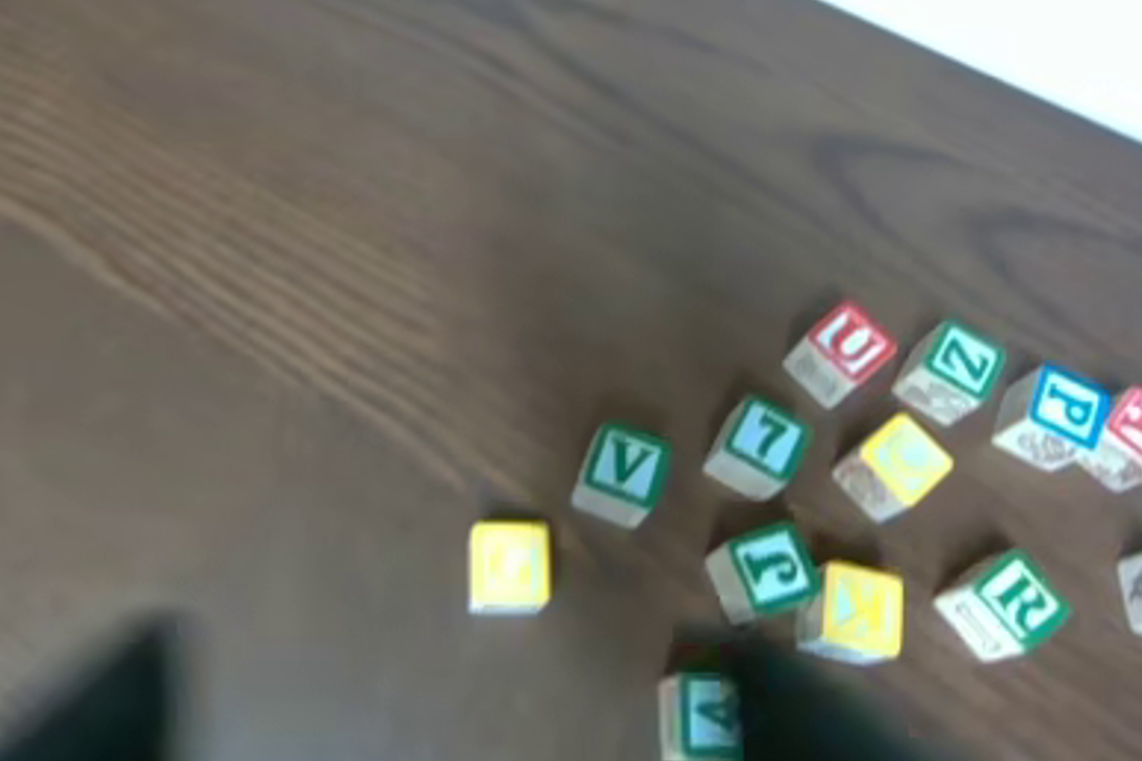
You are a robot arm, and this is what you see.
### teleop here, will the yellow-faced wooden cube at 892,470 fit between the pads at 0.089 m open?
yes

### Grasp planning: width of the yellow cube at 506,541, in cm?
Probably around 3.1 cm.

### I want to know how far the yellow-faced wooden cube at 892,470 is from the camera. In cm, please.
Approximately 39.5 cm.

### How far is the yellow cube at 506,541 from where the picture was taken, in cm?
Approximately 37.7 cm.

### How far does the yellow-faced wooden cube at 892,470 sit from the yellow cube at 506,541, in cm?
approx 16.4 cm

